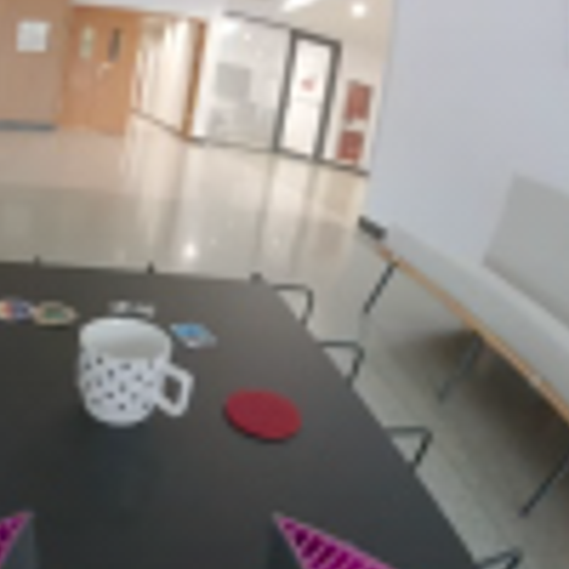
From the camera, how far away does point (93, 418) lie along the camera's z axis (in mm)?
458

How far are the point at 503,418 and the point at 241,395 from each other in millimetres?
1325

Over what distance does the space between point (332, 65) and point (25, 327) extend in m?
8.47

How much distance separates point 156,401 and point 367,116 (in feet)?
29.55

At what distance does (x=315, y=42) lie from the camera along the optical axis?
7.75m

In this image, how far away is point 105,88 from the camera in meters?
6.87

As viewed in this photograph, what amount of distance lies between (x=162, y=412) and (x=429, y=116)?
10.475ft

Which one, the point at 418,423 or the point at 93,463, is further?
the point at 418,423

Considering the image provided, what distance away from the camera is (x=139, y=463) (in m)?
0.42

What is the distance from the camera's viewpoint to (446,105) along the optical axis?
9.874 feet

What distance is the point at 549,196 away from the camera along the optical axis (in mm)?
1916

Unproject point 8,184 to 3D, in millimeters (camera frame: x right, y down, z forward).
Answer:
(-1873, -747, 3049)

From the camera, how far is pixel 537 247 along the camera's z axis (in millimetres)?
1963

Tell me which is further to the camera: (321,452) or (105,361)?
(321,452)

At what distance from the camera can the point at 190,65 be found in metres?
7.32

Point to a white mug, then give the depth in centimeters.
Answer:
[128,372], 43.5 centimeters

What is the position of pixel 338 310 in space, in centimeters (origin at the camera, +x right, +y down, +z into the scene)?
(23.6, 10.4, 213.7)

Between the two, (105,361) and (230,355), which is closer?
(105,361)

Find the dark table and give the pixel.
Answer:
[31,526]
